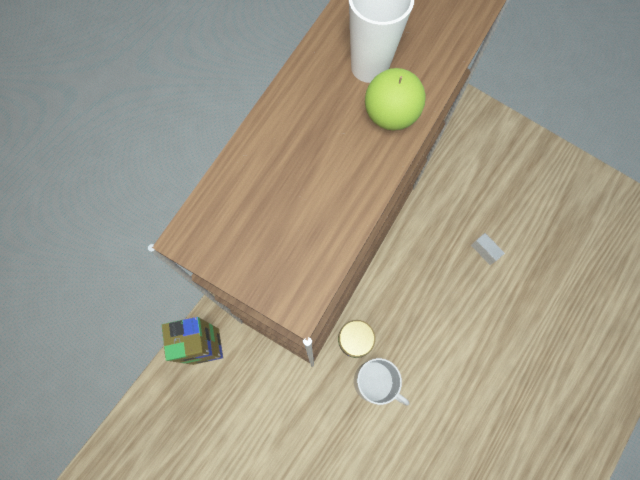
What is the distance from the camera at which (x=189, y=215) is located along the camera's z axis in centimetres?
51.6

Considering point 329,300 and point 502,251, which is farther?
point 502,251

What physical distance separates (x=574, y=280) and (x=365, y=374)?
565 mm

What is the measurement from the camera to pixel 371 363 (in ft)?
3.556

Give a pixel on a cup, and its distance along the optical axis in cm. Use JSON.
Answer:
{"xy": [374, 35], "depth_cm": 48.0}

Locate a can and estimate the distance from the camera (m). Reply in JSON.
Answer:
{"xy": [356, 338], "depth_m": 1.070}

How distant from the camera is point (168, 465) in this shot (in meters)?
1.022

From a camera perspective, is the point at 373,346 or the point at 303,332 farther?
the point at 373,346

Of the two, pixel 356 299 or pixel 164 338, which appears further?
pixel 356 299

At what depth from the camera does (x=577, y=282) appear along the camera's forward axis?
3.766 feet

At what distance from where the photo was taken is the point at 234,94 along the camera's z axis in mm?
2188

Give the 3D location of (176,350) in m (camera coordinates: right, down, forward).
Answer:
(-0.272, 0.210, 0.888)

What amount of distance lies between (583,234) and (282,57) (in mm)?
1612

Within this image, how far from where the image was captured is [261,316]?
0.640 m

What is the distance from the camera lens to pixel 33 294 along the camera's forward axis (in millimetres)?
1906

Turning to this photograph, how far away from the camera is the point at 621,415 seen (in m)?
1.059

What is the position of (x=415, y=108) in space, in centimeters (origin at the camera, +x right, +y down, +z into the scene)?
(10.3, -14.1, 50.3)

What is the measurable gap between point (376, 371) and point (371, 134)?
0.685m

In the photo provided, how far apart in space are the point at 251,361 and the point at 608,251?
3.019 feet
